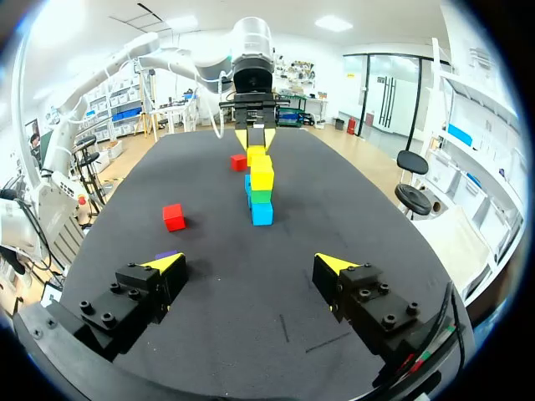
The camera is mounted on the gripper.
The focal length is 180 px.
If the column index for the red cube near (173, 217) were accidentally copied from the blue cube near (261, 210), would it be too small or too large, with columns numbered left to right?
too large
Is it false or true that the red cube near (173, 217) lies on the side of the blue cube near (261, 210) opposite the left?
false
